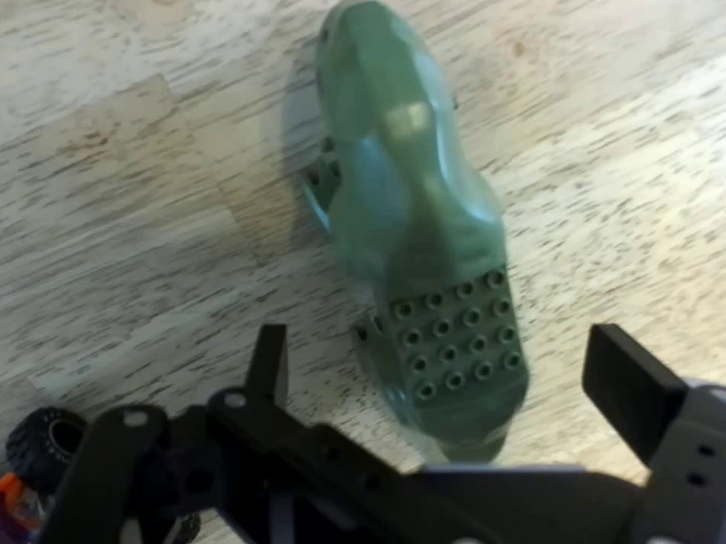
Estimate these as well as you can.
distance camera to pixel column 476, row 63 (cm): 17.0
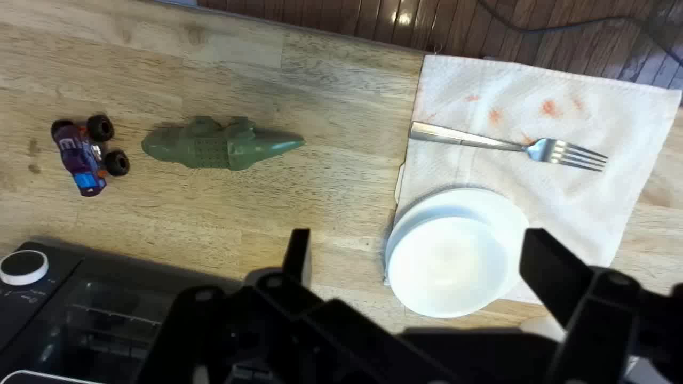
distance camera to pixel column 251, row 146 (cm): 38.4
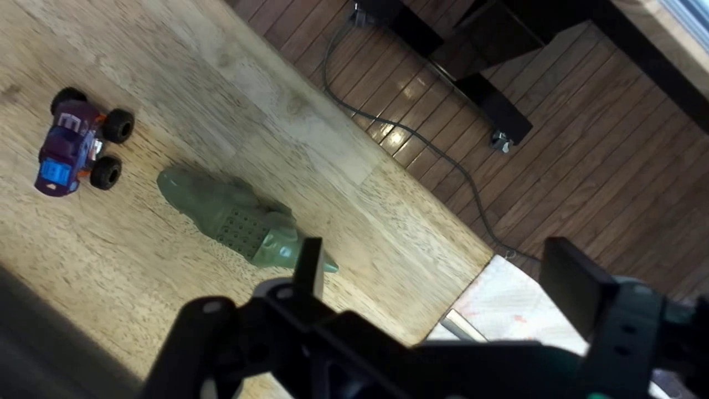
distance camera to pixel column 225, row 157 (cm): 35.4
